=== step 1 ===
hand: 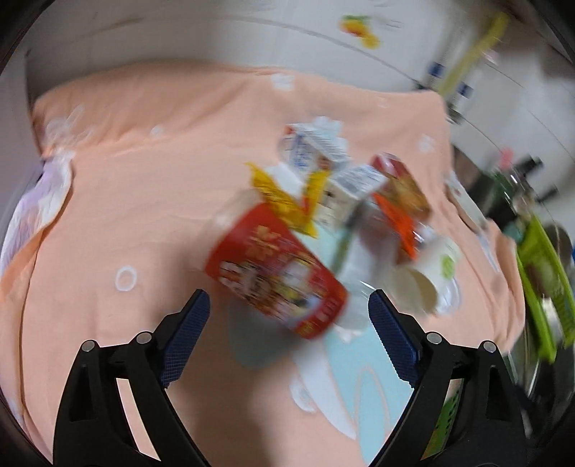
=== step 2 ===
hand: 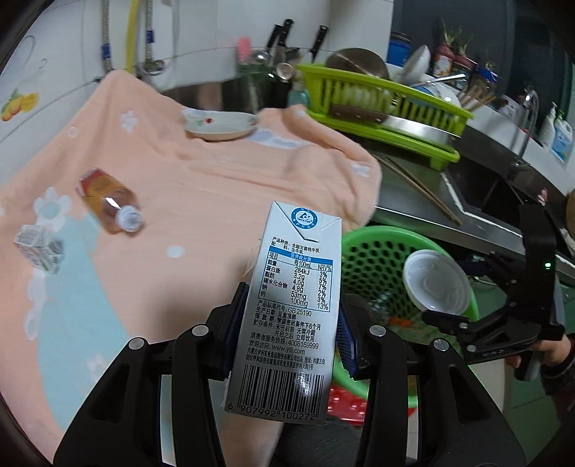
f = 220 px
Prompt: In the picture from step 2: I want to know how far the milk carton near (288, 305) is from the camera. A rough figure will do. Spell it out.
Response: nine centimetres

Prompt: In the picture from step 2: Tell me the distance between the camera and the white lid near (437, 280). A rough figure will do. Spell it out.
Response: twenty-one centimetres

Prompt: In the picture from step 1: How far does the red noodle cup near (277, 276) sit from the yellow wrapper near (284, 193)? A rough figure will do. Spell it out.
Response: eight centimetres

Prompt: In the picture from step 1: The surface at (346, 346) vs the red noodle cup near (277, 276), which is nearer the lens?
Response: the red noodle cup near (277, 276)

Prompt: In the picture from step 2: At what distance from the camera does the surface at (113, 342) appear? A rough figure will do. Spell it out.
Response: fifteen centimetres

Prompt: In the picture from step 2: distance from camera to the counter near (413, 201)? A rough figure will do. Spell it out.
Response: thirty-five centimetres

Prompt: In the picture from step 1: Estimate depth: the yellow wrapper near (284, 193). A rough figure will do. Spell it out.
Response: twenty centimetres

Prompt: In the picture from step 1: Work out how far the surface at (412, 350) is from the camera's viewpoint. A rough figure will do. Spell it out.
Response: six centimetres

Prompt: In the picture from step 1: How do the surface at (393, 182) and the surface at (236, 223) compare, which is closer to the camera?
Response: the surface at (236, 223)

